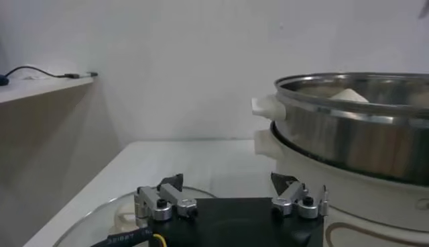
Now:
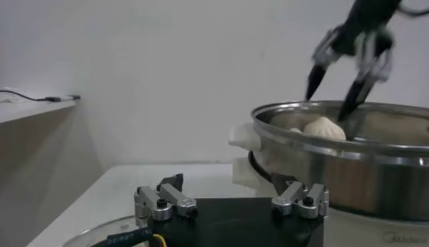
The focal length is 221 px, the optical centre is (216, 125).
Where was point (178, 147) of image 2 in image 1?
[194, 123]
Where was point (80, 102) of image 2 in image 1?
[97, 79]
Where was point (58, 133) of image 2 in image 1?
[78, 110]
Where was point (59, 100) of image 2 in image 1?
[78, 77]
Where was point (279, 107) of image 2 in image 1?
[303, 79]
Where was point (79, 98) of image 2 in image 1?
[96, 75]
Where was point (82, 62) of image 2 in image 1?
[98, 37]
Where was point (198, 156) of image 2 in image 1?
[214, 132]
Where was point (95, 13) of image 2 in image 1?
out of view
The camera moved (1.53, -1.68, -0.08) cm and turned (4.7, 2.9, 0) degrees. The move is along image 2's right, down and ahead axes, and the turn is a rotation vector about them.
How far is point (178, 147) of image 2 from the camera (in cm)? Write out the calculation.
Same point in image 1: (194, 123)
Lens distortion: small
Corrected for the turn = (194, 123) rotated by (-4.7, -2.9, 0) degrees = (183, 141)
Parallax in y = 141 − 147 = -6 px, too small to triangulate
Depth ≈ 69.6 cm
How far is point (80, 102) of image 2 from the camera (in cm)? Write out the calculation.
Same point in image 1: (97, 79)
Lens distortion: small
Corrected for the turn = (97, 79) rotated by (-4.7, -2.9, 0) degrees = (84, 97)
Parallax in y = 97 − 102 = -5 px, too small to triangulate
Depth ≈ 66.2 cm
